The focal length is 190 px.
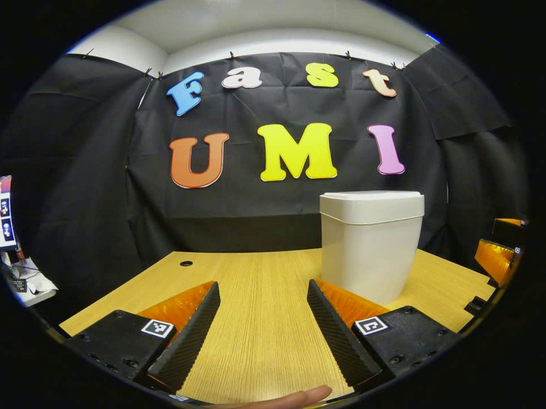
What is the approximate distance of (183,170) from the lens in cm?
73.5

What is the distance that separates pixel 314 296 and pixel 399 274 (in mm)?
296

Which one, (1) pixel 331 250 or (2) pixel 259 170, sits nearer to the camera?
(1) pixel 331 250

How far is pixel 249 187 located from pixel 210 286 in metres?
0.631

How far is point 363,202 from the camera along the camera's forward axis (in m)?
0.266

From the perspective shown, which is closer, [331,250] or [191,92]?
[331,250]

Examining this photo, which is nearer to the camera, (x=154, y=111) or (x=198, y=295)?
(x=198, y=295)

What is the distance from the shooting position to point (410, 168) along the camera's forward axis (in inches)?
27.97

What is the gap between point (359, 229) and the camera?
273mm

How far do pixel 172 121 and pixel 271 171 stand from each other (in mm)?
612

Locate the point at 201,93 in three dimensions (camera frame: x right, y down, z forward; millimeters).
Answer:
(-373, -682, 745)

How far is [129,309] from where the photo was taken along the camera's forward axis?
25.9cm

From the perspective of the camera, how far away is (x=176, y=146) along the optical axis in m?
0.736

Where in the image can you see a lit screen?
(0, 213)

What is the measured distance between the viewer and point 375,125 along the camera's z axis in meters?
0.755

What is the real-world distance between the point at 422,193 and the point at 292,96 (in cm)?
85.3

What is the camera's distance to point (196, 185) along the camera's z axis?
73.7 centimetres

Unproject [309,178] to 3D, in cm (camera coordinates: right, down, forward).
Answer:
(15.6, -12.5, 75.1)
